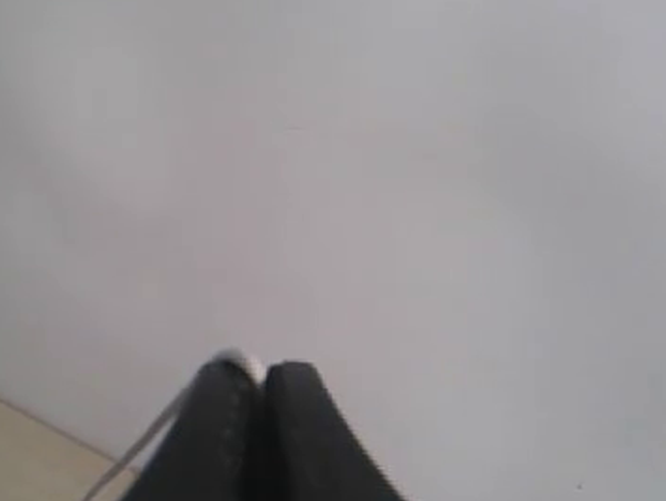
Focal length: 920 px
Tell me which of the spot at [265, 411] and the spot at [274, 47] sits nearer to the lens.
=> The spot at [265, 411].
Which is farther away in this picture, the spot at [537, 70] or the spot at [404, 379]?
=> The spot at [404, 379].
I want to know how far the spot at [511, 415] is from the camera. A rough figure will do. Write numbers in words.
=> Six hundred sixty-six millimetres.
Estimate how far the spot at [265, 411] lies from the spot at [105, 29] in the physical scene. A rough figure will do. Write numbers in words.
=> Seven hundred ten millimetres.
